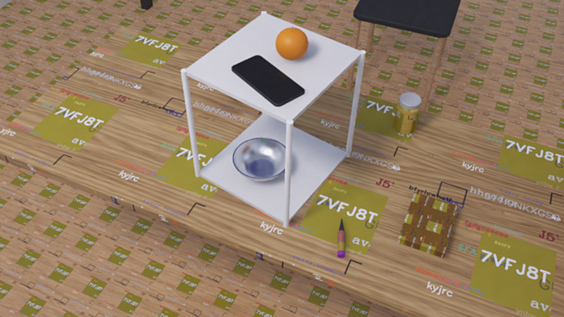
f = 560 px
nearer the camera, the phone seen at [268, 80] or the bowl seen at [260, 159] = The phone
depth order the surface at [125, 242] vs the box seen at [428, 224] - farther = The surface at [125, 242]
the jar seen at [407, 113] z distance from camera = 4.7 feet
the surface at [230, 163] z-depth = 4.6 feet
